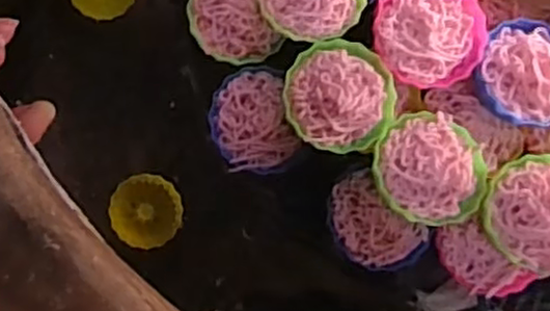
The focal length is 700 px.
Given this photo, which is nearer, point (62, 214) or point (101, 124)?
point (62, 214)

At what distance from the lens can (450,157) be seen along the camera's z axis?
39.1cm

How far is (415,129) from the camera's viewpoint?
39.4 centimetres

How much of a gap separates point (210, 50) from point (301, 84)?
0.058 m

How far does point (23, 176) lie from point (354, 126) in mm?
237

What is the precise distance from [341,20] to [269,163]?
8.9cm

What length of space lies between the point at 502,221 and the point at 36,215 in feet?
0.933

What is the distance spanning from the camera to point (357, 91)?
387mm

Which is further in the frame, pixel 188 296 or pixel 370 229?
pixel 188 296

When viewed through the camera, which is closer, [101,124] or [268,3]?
[268,3]

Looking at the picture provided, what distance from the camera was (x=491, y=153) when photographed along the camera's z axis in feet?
1.407

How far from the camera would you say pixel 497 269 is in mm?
417

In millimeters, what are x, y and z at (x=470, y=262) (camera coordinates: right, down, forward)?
(108, 60, 417)

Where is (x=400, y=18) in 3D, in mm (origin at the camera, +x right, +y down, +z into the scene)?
(67, -76, 400)

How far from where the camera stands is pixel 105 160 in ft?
1.963

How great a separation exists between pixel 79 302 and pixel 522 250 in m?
0.280

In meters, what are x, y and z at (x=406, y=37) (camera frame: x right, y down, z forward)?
(0.070, -0.065, 0.398)

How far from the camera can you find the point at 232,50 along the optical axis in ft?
1.317

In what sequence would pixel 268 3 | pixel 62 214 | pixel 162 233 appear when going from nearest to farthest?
1. pixel 62 214
2. pixel 268 3
3. pixel 162 233

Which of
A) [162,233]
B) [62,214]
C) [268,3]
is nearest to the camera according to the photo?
[62,214]

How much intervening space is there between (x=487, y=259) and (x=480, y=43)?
0.121 m

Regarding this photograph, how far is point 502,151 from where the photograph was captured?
0.432m

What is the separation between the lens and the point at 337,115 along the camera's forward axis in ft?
1.257
